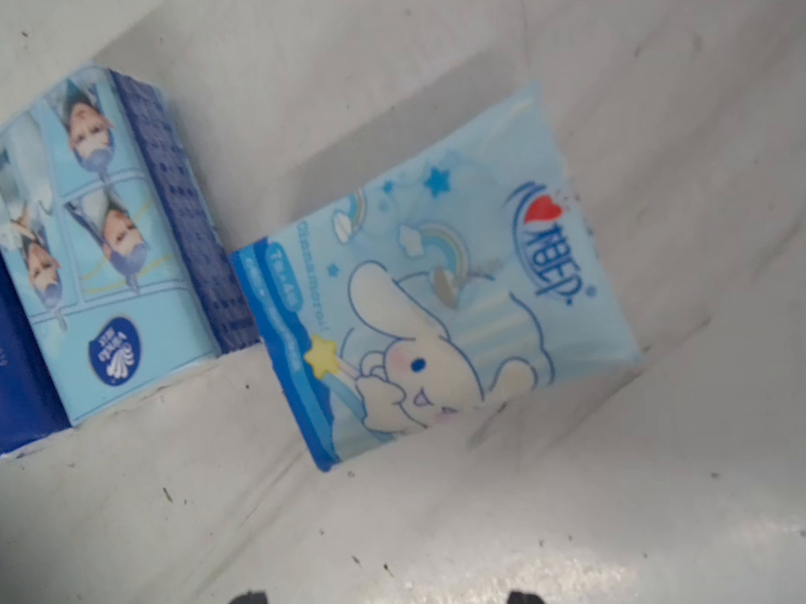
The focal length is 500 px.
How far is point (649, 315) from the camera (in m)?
0.115
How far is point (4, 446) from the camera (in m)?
0.143
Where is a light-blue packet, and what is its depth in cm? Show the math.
Pixel: (432, 302)
Opposite edges: (384, 174), (475, 407)
Apparent size = sqrt((475 - 384)^2 + (407 - 174)^2) = 250 px
Actual size ≈ 4.8 cm
Depth = focal length * actual size / apparent size = 500 * 4.8 / 250 = 9.6 cm
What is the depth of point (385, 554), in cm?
14.2
